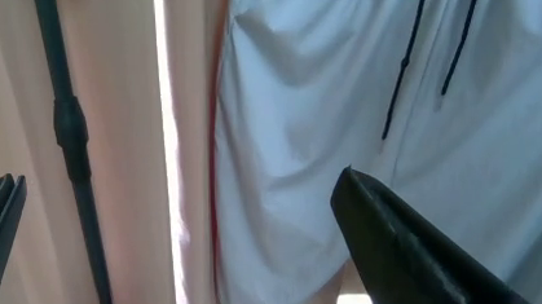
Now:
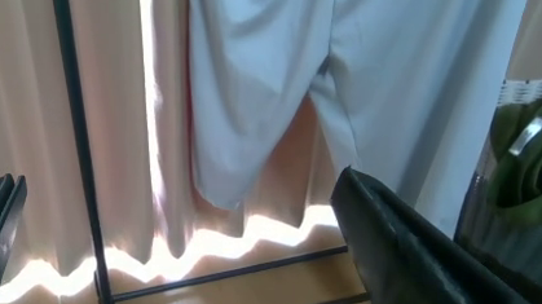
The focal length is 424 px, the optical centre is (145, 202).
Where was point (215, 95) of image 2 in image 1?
[246, 232]
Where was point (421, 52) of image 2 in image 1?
[494, 227]
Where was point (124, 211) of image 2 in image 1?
out of view
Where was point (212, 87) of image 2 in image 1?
[243, 225]
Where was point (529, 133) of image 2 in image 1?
out of view
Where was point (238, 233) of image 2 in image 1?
out of view
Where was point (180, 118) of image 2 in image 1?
[206, 248]
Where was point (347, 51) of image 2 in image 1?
hidden
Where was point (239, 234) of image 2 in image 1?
out of view
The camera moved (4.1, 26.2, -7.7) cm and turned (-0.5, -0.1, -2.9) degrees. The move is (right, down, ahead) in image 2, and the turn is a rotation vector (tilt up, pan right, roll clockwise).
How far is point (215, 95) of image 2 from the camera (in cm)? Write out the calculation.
Same point in image 1: (246, 232)
Lens distortion: small
Corrected for the turn = (246, 232) rotated by (0.5, 0.1, 2.9) degrees = (245, 233)
Shift in y = 233 - 95 = 138 px
Pixels from centre = 233 - 202 = 31 px
Depth = (focal length × move down - pixels from centre × move ahead) / shift = (424 × 26.2 - 31 × (-7.7)) / 138 = (11108.8 - (-238.7)) / 138 = 11347.5 / 138 = 82.2 cm
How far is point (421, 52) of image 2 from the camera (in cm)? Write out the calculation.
Same point in image 1: (494, 227)
Lens distortion: too large to triangulate
Estimated depth ≈ 59.4 cm
